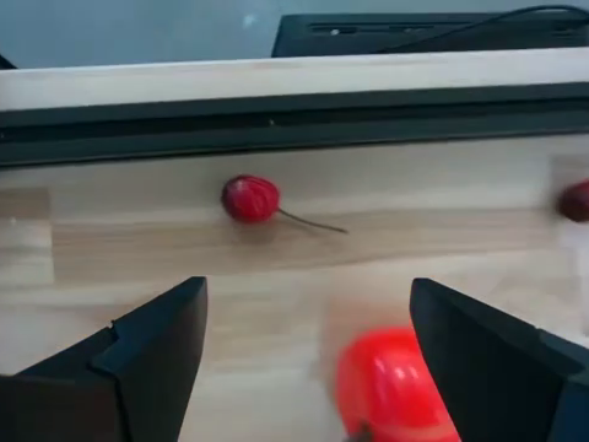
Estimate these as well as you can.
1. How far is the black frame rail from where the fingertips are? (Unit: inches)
3.2 inches
